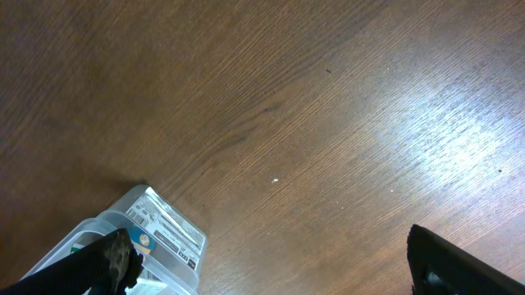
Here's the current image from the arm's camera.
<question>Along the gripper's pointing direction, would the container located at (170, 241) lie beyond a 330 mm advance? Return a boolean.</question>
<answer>False</answer>
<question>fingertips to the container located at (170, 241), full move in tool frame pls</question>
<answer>Left 92 mm / down 128 mm / forward 132 mm.</answer>
